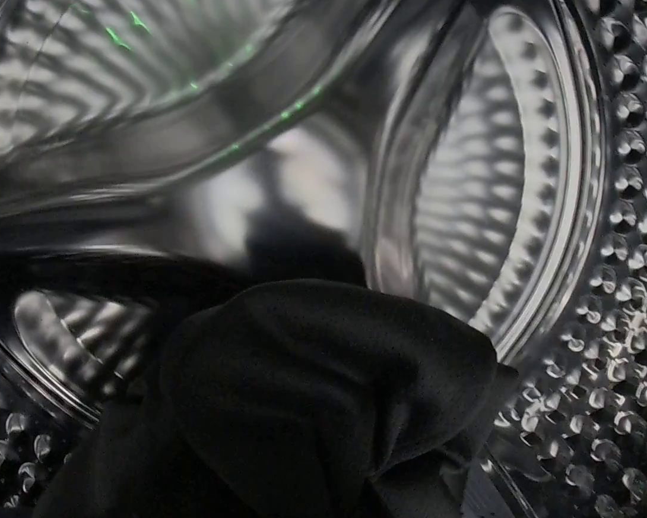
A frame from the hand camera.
**What's the distance to pixel x=553, y=294 from the camera position in millimetres? Digits only.**
232

**As seen in the photo, which lies farther from the camera: pixel x=564, y=316 or pixel x=268, y=35?**
pixel x=564, y=316

**How far is pixel x=492, y=66 from where the picture was taken in millimetres? Digits only.**
167

**Which is farther away in this picture, pixel x=588, y=237 or pixel x=191, y=114?**
pixel x=588, y=237

**Checking: how far is pixel x=423, y=49 from my camera right now in millimetres? Digits only.**
143

**Find the real distance, not the image one, between pixel x=564, y=316 and pixel x=268, y=35. Answer in millimetres. Digits only.**
298

